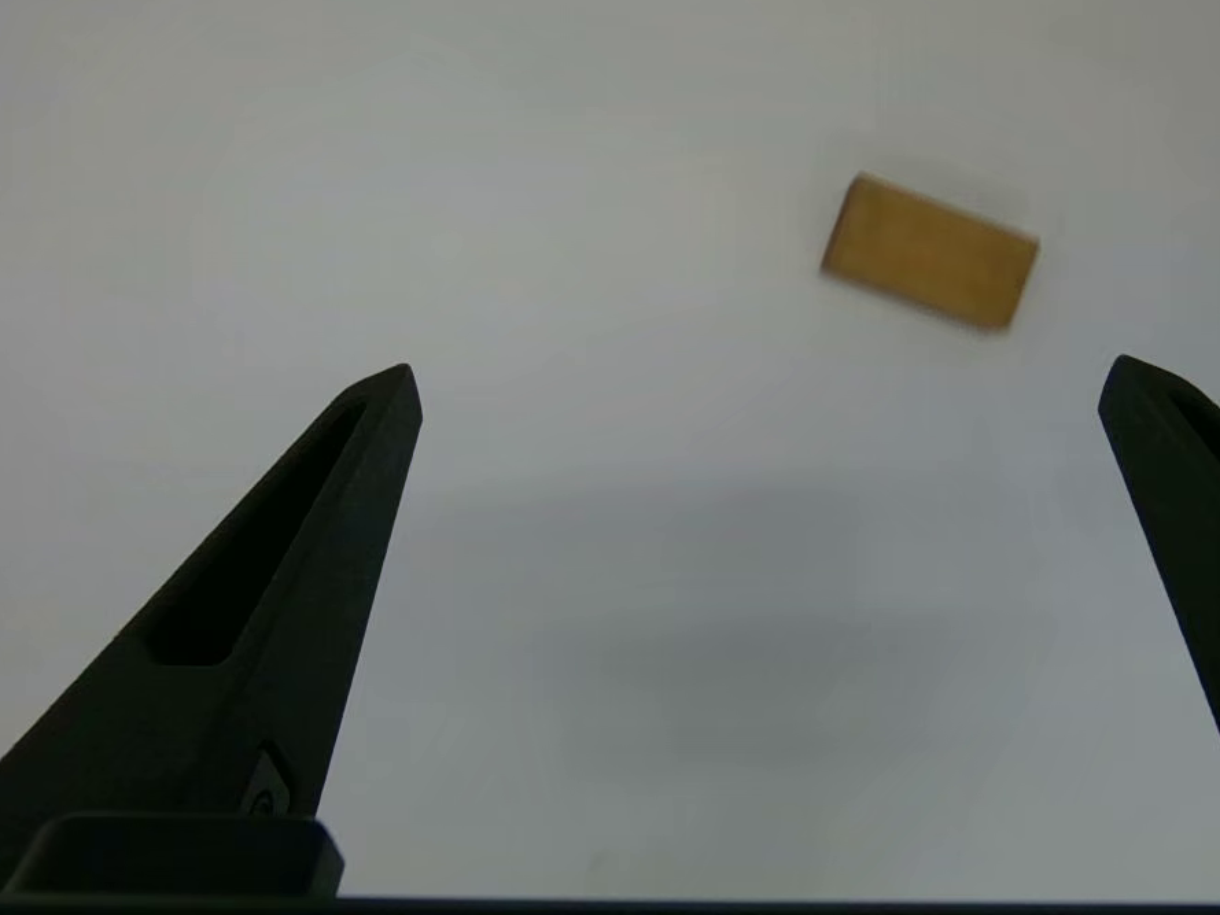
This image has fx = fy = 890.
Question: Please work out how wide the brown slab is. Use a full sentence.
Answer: The true width of the brown slab is 3.6cm.

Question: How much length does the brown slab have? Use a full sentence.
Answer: The true length of the brown slab, not its pixel size, is 6.8cm.

